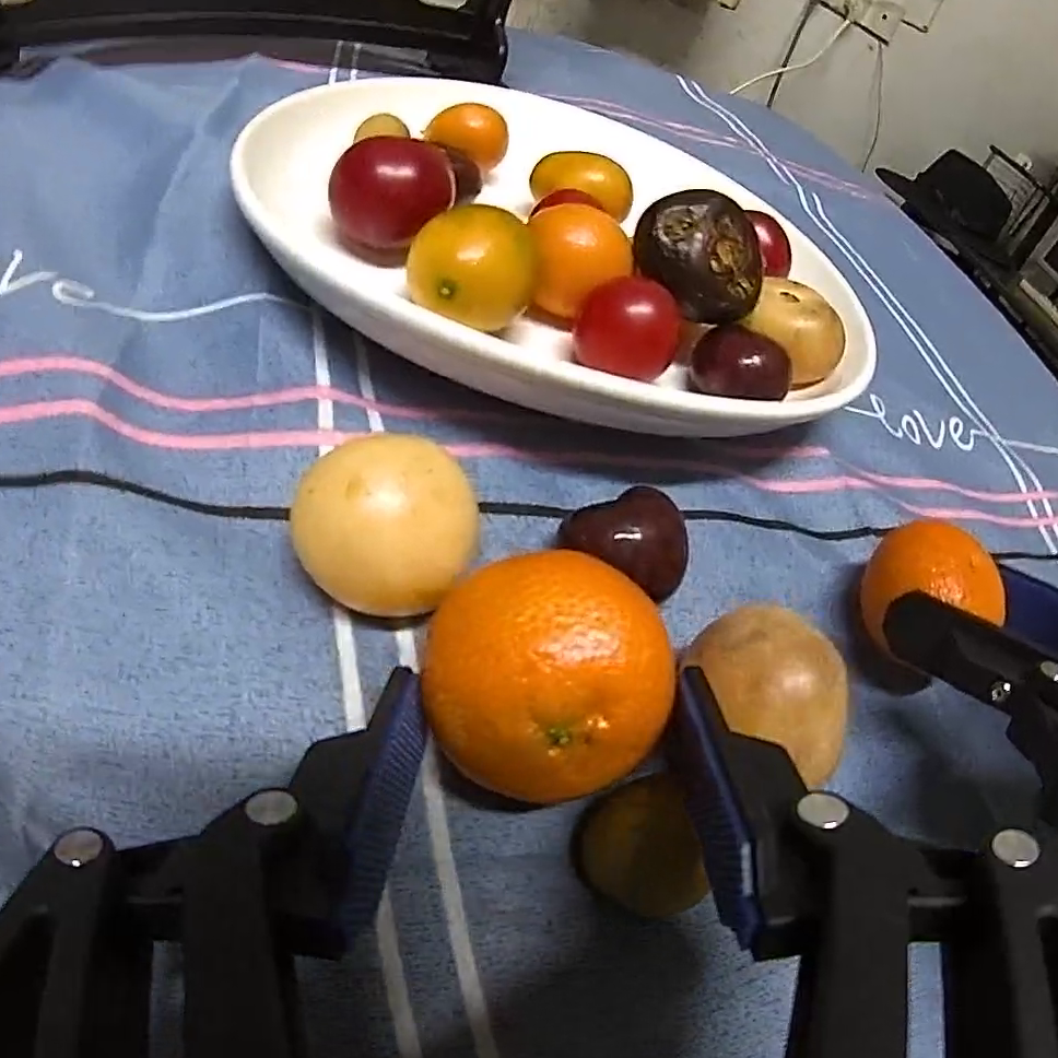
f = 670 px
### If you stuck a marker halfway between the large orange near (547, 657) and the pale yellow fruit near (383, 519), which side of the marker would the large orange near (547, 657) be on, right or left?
right

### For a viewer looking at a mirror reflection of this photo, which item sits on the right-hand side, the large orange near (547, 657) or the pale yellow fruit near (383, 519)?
the pale yellow fruit

